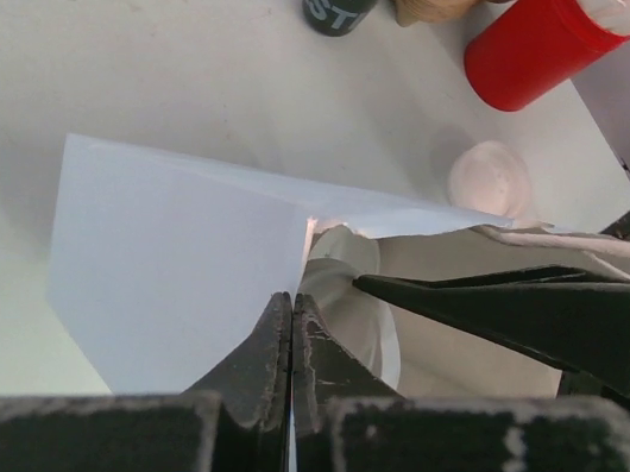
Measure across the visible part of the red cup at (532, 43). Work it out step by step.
Real size ≈ 14.6 cm
Edges: (471, 85), (582, 9)
Size in pixels = √((582 − 471)² + (85 − 9)²) = 135 px
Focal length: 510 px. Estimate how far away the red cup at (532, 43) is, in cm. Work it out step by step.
Distance = focal length × real size ÷ size in pixels = 510 × 14.6 ÷ 135 = 55.2 cm
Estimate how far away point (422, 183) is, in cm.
55.7
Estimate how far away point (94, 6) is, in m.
0.475
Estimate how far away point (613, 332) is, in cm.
10.8
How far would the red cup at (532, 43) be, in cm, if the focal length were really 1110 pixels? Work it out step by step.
Distance = focal length × real size ÷ size in pixels = 1110 × 14.6 ÷ 135 = 120.0 cm
